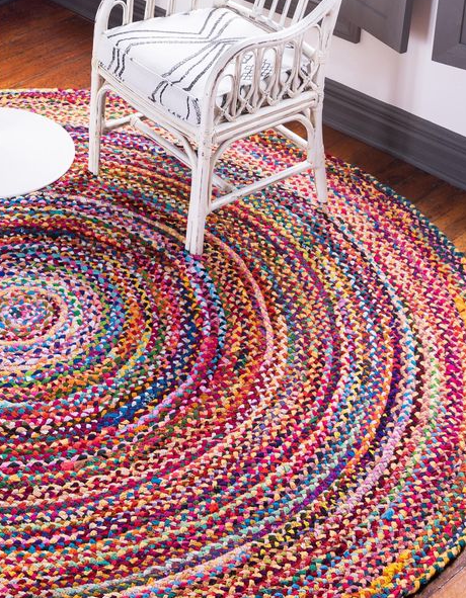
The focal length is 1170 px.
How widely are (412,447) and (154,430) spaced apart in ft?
1.84

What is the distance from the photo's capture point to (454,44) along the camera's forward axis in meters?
3.11

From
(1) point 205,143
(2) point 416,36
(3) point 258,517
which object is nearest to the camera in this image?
(3) point 258,517

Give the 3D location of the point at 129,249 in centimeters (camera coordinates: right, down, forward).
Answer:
(-27, -13, 306)

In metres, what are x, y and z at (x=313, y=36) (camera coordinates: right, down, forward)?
(0.25, -0.80, 3.57)

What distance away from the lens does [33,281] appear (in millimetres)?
2925

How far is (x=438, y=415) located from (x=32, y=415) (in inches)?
35.5

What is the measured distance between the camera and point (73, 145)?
11.2 feet

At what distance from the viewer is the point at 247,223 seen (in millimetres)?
3188

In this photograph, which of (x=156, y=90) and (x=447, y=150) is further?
(x=447, y=150)

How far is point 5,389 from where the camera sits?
2615mm

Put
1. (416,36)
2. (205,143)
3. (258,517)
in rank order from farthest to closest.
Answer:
(416,36) → (205,143) → (258,517)

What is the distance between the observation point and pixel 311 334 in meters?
2.84

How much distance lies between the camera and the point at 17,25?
13.6ft

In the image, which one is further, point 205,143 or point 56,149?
point 56,149

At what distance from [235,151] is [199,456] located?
4.14ft

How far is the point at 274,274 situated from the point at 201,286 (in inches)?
7.8

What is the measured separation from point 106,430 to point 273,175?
39.3 inches

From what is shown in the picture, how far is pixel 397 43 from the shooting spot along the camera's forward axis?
10.6 ft

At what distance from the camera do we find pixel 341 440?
256 centimetres

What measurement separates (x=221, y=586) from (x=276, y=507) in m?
0.23

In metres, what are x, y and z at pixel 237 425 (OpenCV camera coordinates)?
(0.01, 0.28, 2.57)
